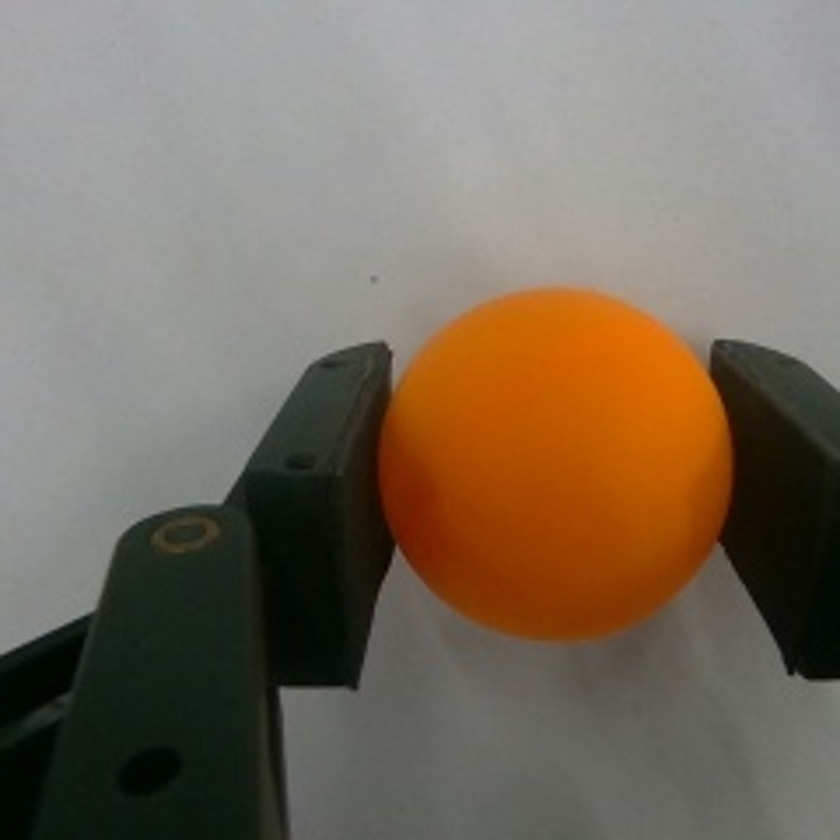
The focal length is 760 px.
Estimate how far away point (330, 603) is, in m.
0.075
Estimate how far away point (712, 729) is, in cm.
10.9
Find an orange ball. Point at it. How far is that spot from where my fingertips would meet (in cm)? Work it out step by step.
Where the fingertips would meet: pixel (556, 463), depth ≈ 11.2 cm
Orange ball: pixel (554, 463), depth ≈ 7.8 cm
Ahead = object depth - fingertip depth = 7.8 - 11.2 = -3.4 cm
Right of the fingertips ≈ -0.3 cm
Down from the fingertips ≈ -0.2 cm
Distance = √(ahead² + right² + down²) = √((-3.4)² + (-0.3)² + (-0.2)²) = 3.4 cm
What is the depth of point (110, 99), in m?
0.111
